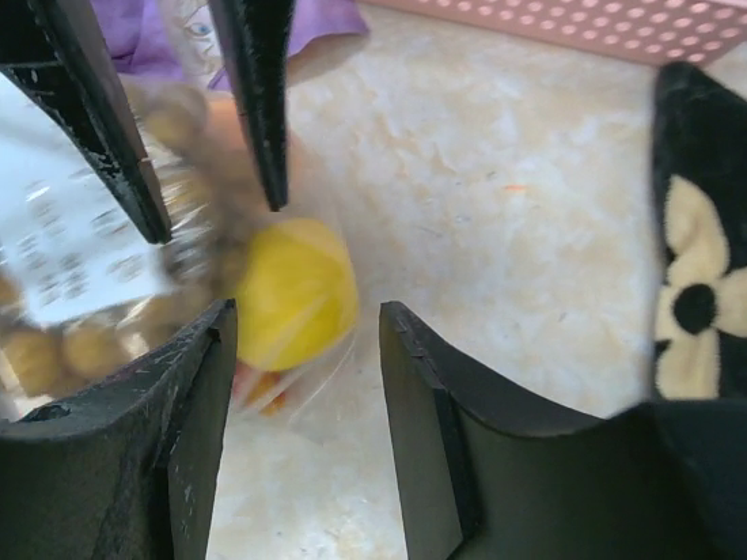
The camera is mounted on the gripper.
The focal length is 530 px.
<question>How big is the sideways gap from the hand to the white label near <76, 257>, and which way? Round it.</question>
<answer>8 cm to the left</answer>
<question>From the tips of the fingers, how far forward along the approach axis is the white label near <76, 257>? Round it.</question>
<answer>4 cm</answer>
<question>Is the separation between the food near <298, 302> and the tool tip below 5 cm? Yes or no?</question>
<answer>no</answer>
